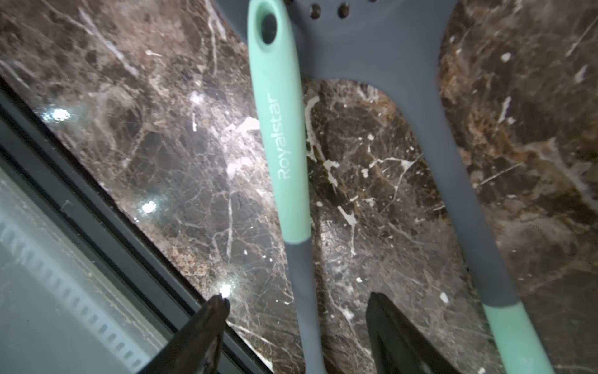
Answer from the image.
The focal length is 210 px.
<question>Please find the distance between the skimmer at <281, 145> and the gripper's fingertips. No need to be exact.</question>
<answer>3 in</answer>
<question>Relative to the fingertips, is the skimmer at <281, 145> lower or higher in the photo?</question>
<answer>higher</answer>
